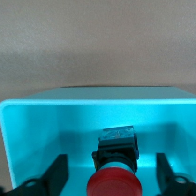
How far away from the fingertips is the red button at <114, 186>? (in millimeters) Around 46 mm, I'd say.
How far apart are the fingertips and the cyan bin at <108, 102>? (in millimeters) 72 mm from the fingertips.
